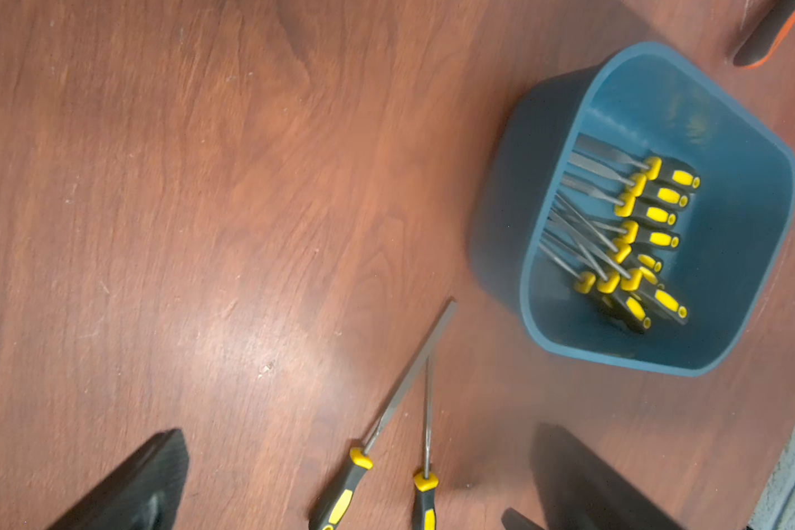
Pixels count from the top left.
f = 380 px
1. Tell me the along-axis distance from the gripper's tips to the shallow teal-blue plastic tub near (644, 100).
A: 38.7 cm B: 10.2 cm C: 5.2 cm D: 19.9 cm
D
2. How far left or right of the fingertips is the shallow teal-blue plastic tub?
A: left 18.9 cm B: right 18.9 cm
B
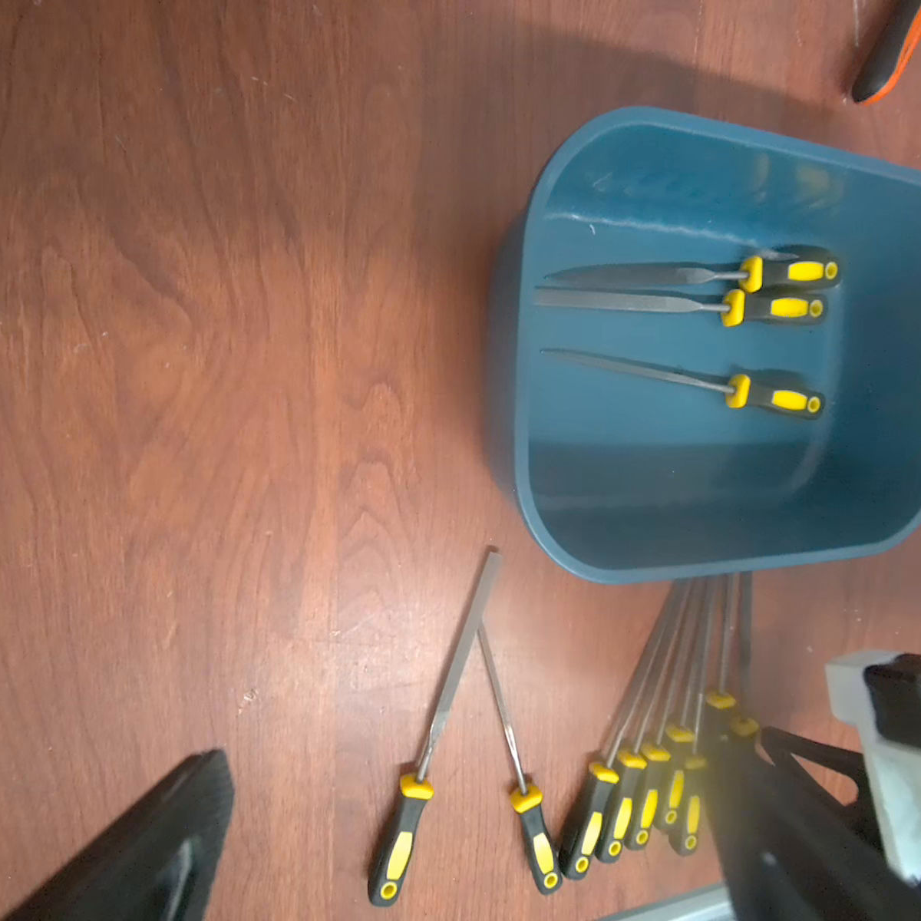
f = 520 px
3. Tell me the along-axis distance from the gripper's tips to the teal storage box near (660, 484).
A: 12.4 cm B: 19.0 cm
B
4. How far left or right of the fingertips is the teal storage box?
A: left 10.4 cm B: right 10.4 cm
B
